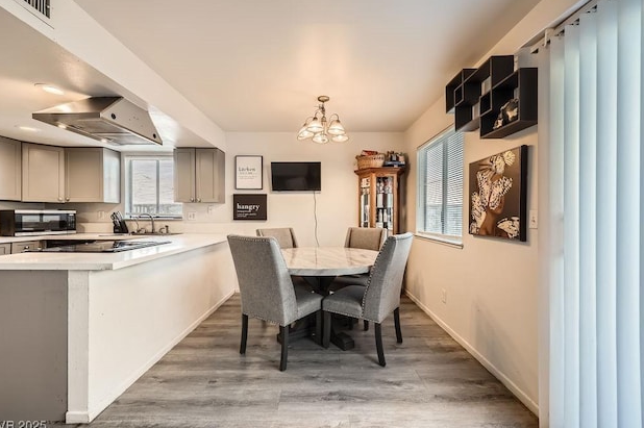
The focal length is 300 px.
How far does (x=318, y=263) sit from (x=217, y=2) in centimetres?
176

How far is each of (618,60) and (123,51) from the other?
276 centimetres

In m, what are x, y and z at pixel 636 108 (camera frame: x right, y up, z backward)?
(1.20, 0.40, -1.16)

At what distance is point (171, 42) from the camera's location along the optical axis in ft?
6.71

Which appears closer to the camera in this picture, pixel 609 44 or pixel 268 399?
pixel 609 44

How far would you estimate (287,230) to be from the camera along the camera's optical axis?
12.3 feet

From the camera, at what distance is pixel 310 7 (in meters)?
1.72

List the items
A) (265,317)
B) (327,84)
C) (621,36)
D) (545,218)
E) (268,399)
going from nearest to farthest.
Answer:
(621,36) < (545,218) < (268,399) < (265,317) < (327,84)

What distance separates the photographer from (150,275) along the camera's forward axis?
7.23 feet

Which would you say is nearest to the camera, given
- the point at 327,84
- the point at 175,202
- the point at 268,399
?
the point at 268,399

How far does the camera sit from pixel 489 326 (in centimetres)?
217

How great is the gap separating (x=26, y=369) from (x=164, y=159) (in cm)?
339

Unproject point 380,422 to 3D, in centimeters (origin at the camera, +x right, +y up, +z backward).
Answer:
(32, -113, -162)

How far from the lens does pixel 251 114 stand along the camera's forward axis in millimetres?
3527

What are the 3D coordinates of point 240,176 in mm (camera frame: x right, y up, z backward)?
(-1170, 534, -4270)

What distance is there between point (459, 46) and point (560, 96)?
36.5 inches

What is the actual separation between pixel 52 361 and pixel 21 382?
0.20m

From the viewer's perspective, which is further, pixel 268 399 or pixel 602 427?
pixel 268 399

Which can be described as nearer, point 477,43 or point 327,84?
point 477,43

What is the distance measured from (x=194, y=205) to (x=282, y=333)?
277cm

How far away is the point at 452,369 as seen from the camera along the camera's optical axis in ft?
7.09

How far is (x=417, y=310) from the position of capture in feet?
11.4

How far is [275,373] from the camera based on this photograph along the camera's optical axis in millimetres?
2098
